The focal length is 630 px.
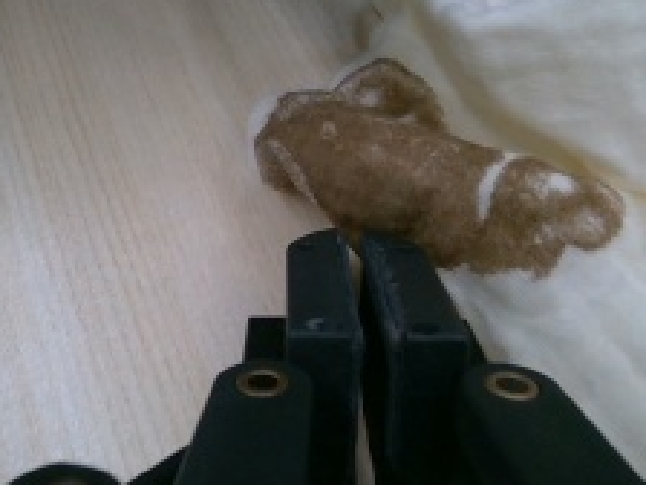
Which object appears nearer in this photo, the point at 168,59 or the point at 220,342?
the point at 220,342

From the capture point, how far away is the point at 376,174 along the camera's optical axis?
3.61 inches

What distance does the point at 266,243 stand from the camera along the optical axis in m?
0.123

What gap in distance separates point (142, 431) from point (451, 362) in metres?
0.062

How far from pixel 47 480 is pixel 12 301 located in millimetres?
69

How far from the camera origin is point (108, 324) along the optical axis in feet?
0.378

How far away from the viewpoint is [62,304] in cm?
11.6

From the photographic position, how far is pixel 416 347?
70 millimetres

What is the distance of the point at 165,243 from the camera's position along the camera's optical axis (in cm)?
12.2

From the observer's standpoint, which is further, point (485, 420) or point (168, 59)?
point (168, 59)

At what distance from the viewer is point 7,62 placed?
139 millimetres

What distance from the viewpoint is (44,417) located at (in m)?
0.108

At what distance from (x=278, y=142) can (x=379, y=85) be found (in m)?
0.019

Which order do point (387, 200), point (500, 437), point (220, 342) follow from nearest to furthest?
point (500, 437) → point (387, 200) → point (220, 342)

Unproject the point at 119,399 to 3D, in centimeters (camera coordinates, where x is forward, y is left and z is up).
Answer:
(11.0, 3.6, -2.8)

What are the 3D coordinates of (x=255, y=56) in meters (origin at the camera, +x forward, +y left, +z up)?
(0.141, 0.015, 0.042)

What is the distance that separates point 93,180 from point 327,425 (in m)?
0.080

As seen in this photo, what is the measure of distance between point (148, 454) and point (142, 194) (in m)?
0.051

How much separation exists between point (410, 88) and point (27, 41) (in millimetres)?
94

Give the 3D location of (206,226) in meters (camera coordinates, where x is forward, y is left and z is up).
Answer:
(0.124, 0.023, 0.003)

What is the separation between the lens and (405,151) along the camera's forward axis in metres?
0.092

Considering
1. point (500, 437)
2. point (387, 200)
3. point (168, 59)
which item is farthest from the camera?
point (168, 59)
